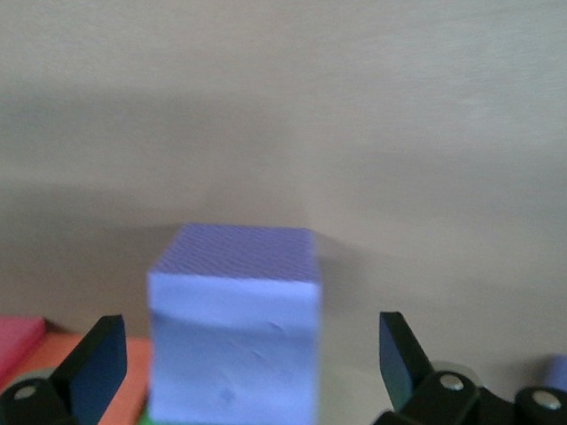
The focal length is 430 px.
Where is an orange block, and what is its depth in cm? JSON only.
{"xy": [138, 354], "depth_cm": 21.2}
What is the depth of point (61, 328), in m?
0.219
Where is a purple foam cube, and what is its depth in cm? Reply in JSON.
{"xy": [235, 290], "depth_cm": 15.0}
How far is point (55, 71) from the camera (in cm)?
19.7
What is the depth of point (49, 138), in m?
0.203
